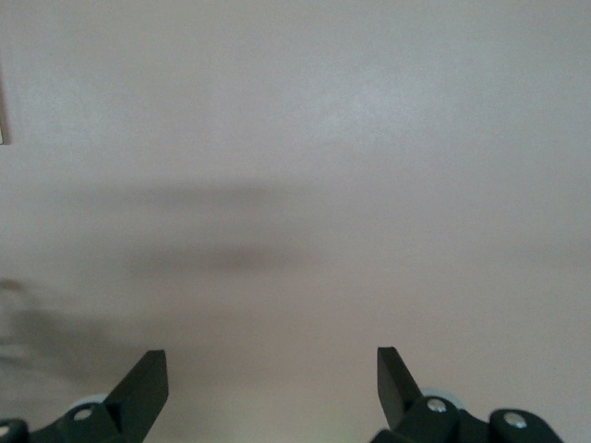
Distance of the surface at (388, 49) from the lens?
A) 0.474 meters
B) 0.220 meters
A
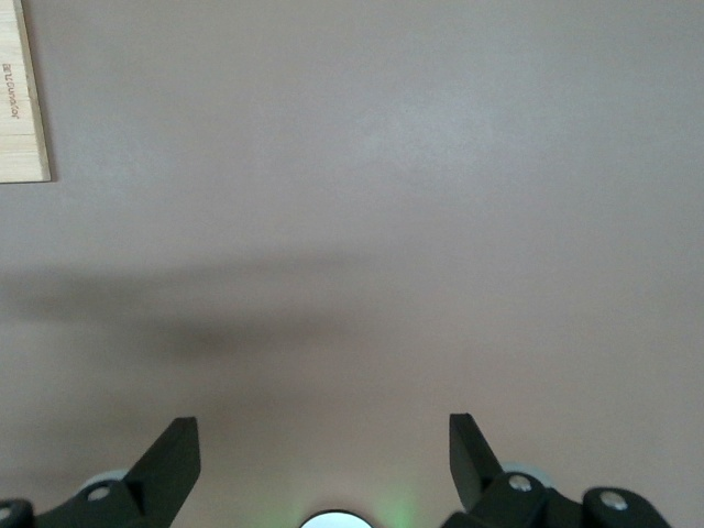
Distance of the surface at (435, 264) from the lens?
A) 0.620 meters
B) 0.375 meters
A
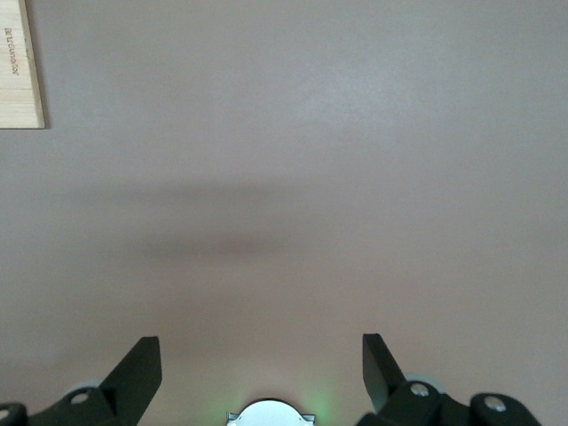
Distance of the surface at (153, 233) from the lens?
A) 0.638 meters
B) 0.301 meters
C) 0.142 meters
A
